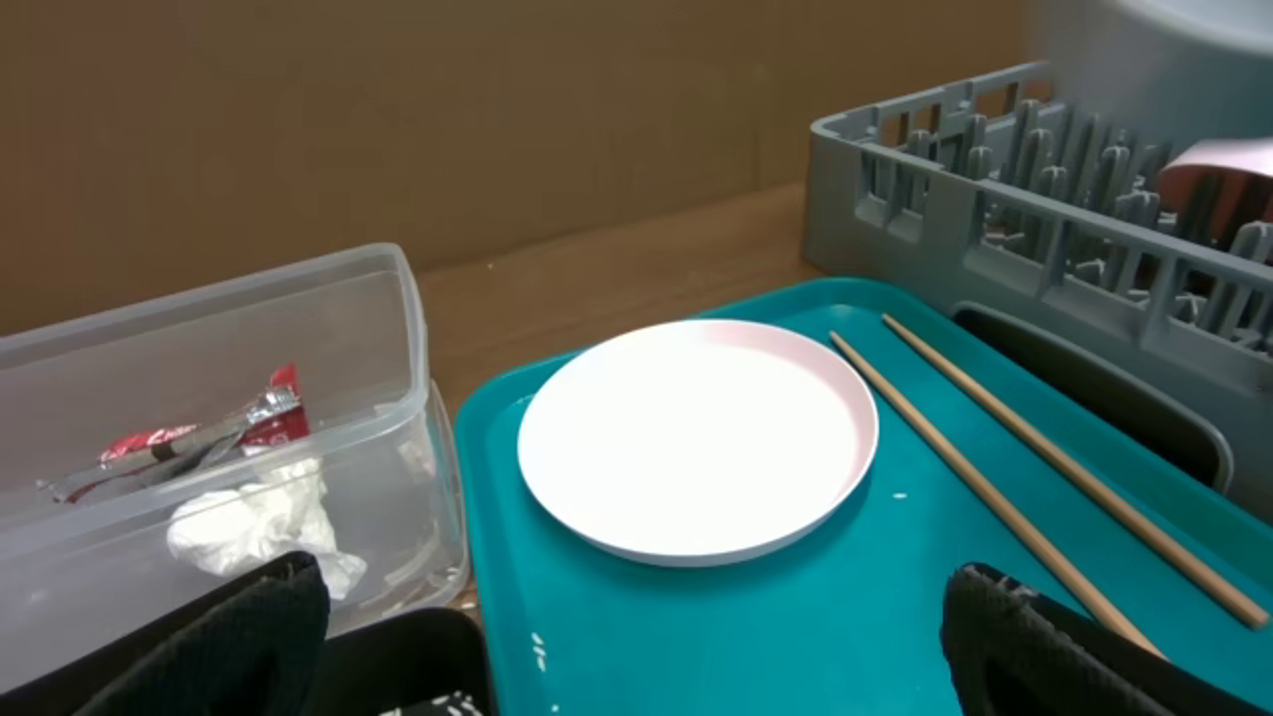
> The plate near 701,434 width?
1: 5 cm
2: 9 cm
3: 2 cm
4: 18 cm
4: 18 cm
